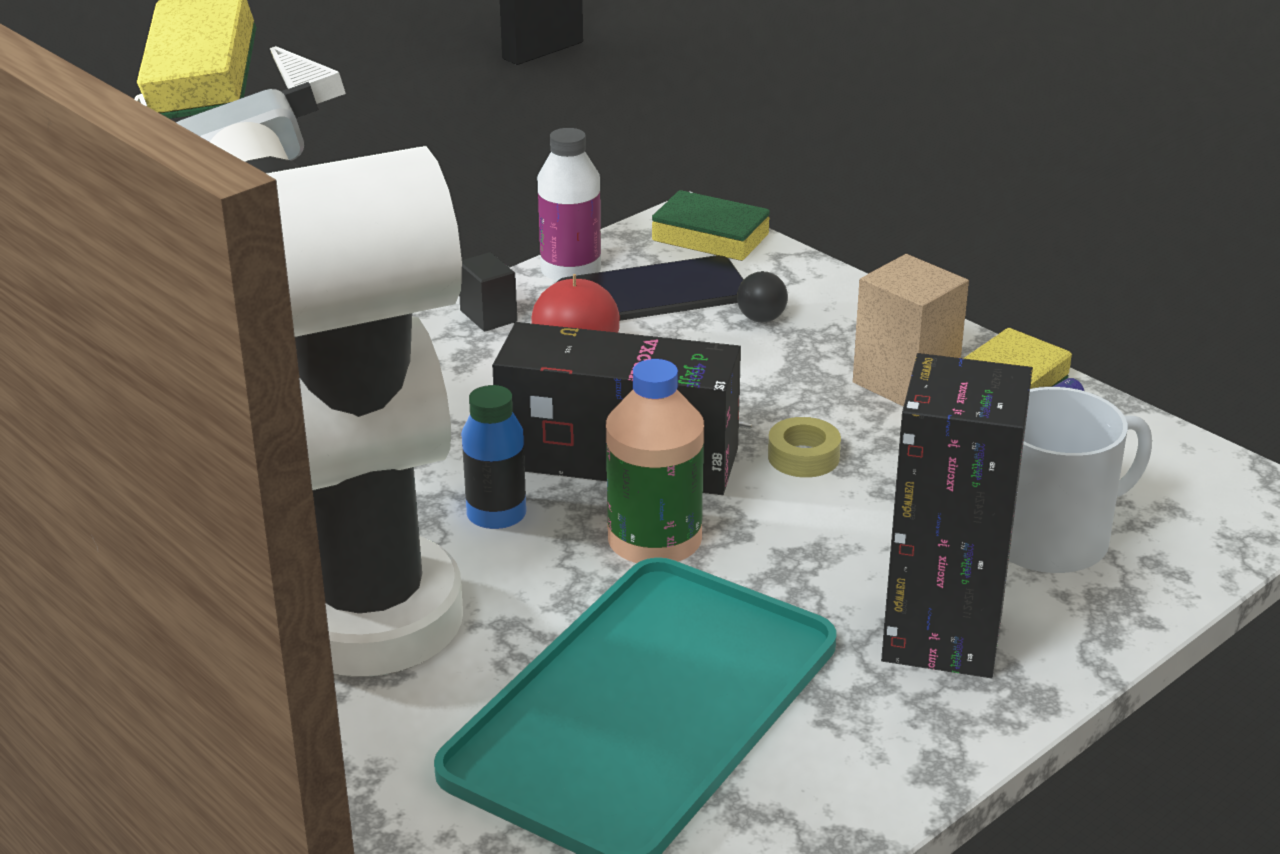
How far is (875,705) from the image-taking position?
1226 millimetres

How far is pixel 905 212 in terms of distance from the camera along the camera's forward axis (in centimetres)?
369.5

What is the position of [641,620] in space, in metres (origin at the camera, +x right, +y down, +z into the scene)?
(0.001, 0.129, 1.293)

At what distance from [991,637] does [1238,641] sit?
1516 mm

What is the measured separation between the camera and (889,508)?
1.406 meters

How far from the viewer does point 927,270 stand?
4.949ft

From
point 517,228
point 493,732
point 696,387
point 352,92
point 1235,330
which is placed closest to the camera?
point 493,732

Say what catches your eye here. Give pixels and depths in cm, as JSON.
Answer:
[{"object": "phone", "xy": [670, 286], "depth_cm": 166.8}, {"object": "mug", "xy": [1072, 483], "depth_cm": 130.0}]

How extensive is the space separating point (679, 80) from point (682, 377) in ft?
9.639

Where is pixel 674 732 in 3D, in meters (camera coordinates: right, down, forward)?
(0.021, 0.189, 1.201)

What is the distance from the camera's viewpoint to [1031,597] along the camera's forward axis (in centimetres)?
131.8

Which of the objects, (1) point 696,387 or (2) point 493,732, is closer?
(2) point 493,732

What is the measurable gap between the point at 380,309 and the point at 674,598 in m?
0.338

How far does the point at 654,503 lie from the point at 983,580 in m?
0.237

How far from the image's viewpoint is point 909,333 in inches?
58.40

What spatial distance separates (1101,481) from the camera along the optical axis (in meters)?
1.306

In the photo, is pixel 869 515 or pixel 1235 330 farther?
pixel 1235 330

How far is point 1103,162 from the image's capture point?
3.877 meters
